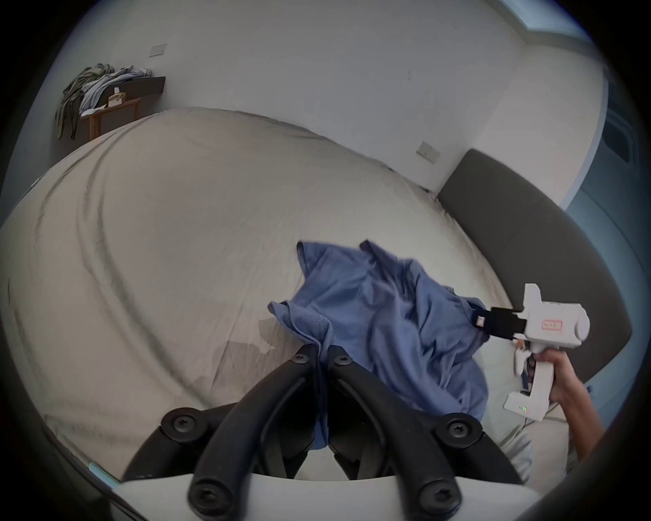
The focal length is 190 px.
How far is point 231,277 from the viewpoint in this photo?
0.235 m

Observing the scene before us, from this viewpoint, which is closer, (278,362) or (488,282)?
(278,362)

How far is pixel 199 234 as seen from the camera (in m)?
0.254

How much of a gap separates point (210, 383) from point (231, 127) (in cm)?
93.5

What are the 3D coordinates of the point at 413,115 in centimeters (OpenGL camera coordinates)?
(55.7, 93.3, -91.9)

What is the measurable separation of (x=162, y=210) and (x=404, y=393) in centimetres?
46.0

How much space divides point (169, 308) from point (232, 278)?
92mm

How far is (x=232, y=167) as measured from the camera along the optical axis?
1.370 feet

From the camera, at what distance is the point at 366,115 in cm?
95.6

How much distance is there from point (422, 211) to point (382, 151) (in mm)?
606

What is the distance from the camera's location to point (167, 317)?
16.4cm

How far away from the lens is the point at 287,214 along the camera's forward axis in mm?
370

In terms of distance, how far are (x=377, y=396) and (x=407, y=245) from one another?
0.489 metres

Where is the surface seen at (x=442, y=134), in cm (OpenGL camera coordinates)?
(79.7, 87.1, -97.2)

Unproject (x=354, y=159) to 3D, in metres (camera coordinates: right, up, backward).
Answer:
(0.153, 0.547, -0.937)

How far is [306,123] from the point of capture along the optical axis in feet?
3.306

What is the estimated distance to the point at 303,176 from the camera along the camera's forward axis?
1.712ft

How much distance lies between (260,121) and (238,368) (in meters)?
1.190

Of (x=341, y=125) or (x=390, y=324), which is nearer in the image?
(x=390, y=324)

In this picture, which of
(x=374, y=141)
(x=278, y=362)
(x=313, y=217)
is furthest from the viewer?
(x=374, y=141)

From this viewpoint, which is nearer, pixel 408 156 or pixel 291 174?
pixel 291 174

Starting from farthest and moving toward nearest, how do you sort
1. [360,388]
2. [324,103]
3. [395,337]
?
[324,103]
[395,337]
[360,388]

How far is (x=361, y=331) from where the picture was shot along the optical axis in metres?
0.241
